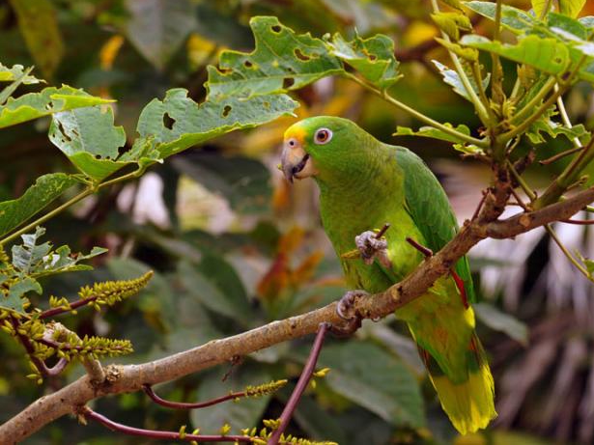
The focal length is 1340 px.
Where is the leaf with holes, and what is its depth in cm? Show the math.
Location: (271, 63)
Edges: (207, 82), (327, 49)
Span in the image = sqrt((327 - 207)^2 + (82 - 49)^2) = 124 px
Physical span: about 10.0 cm
Depth = focal length * physical span / span in the image = 1340 * 10.0 / 124 = 108.1 cm
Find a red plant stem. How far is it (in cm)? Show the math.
Location: (188, 404)
Edges: (148, 396), (245, 396)
Span in the image = 245 - 148 = 97 px
Physical span: about 8.5 cm
Depth = focal length * physical span / span in the image = 1340 * 8.5 / 97 = 117.4 cm
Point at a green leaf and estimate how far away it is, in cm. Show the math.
Location: (203, 118)
Edges: (137, 131), (292, 98)
Span in the image = sqrt((292 - 137)^2 + (131 - 98)^2) = 158 px
Physical span: about 13.4 cm
Depth = focal length * physical span / span in the image = 1340 * 13.4 / 158 = 113.6 cm
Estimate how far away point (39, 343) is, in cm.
112.3
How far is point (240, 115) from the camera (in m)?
1.126
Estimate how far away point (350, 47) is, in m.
1.055
